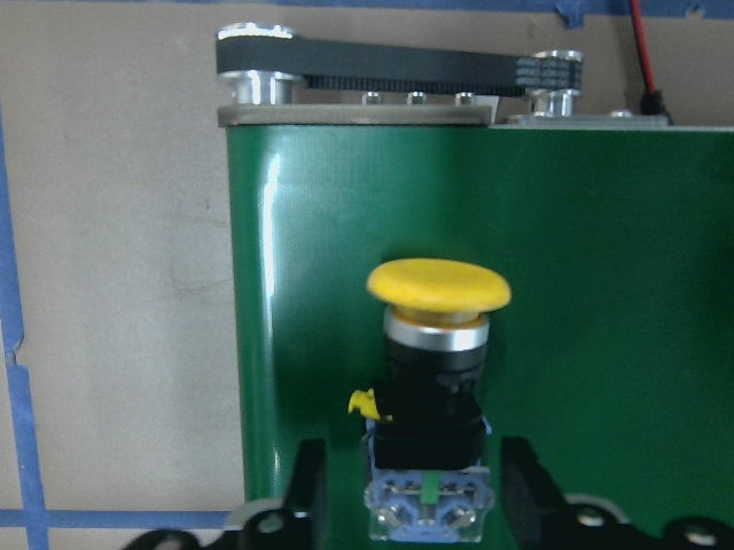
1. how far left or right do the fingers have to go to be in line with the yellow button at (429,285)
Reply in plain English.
Measured sideways from the fingers, the position of the yellow button at (429,285) is 0.4 cm right.
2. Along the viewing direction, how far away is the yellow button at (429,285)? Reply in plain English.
The distance between the lens and the yellow button at (429,285) is 14.9 cm.
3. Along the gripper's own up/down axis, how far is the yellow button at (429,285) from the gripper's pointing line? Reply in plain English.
From the hand camera's perspective, the yellow button at (429,285) is offset from the gripper centerline by 5.6 cm up.
